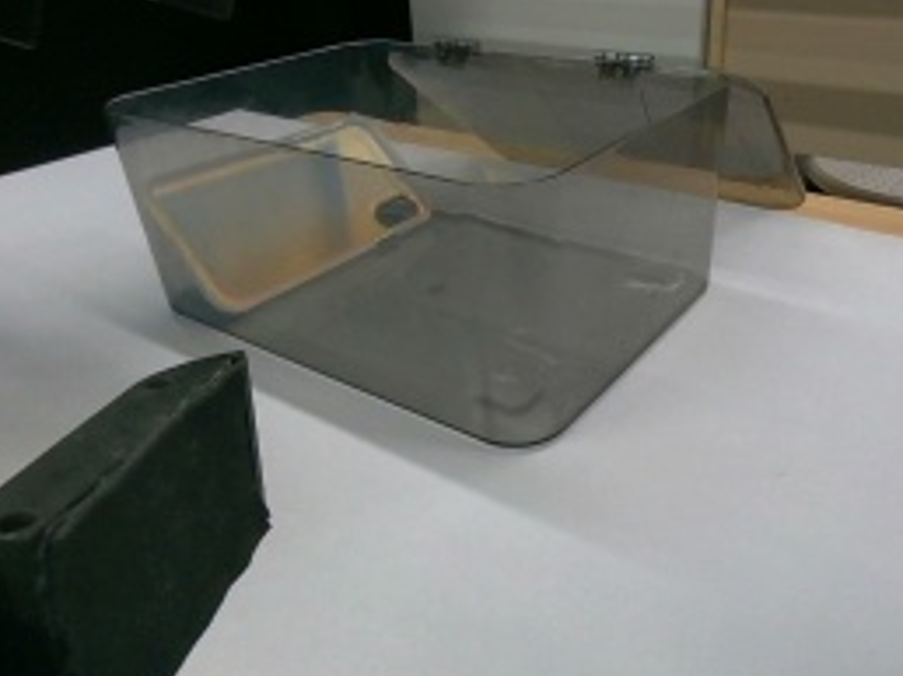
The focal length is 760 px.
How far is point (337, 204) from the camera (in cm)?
25.7
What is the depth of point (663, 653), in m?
0.196
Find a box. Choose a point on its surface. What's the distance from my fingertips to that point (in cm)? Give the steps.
Where the fingertips would meet: pixel (600, 390), depth ≈ 11.2 cm
Box: pixel (425, 208), depth ≈ 23.4 cm
Ahead = object depth - fingertip depth = 23.4 - 11.2 = 12.2 cm
Right of the fingertips ≈ -4.4 cm
Down from the fingertips ≈ -4.7 cm
Straight-line distance = sqrt(ahead^2 + right^2 + down^2) = sqrt(12.2^2 + (-4.4)^2 + (-4.7)^2) = 13.8 cm
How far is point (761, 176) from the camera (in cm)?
43.1
